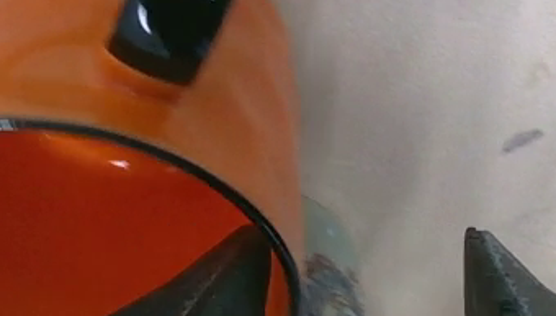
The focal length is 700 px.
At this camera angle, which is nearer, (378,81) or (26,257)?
(26,257)

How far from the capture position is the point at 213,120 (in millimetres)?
123

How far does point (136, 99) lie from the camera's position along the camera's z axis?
11.6cm

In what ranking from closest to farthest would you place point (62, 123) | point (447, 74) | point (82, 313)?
point (62, 123) < point (82, 313) < point (447, 74)

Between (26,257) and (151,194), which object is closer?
(26,257)

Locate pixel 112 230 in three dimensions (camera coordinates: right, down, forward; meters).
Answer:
(-0.043, 0.019, 0.199)

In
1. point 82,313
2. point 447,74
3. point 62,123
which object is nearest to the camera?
point 62,123

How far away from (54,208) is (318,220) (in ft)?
0.259

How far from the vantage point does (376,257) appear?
0.258 metres

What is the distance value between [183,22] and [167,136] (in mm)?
18

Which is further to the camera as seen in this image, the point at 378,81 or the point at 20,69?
the point at 378,81

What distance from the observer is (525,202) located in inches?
9.34

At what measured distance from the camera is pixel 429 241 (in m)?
0.251

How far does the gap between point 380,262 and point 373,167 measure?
1.89 inches

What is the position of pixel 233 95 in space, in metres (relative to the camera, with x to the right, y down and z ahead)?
(-0.008, -0.011, 0.132)

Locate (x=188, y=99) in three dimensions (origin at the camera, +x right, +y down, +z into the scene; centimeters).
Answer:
(-1.4, -1.0, 12.2)

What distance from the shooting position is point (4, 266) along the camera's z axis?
17.8cm

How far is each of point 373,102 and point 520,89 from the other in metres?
0.045

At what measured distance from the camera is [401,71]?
0.203 meters

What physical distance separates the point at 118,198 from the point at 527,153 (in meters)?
0.127

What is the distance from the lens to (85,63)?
0.120 metres

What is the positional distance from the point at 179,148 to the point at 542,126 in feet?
0.465

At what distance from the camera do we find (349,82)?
20.6cm
